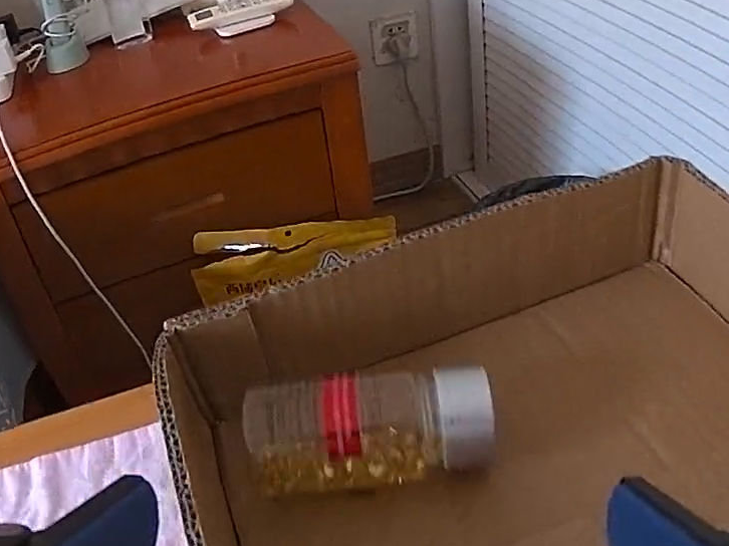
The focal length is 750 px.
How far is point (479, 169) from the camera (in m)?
1.430
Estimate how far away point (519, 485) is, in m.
0.287
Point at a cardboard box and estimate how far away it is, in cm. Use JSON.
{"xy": [645, 333], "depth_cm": 33.8}
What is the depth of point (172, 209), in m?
0.839
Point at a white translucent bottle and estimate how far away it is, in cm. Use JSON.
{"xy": [349, 429], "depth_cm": 26.6}
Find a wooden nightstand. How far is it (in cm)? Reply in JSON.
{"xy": [188, 133], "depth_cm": 78.7}
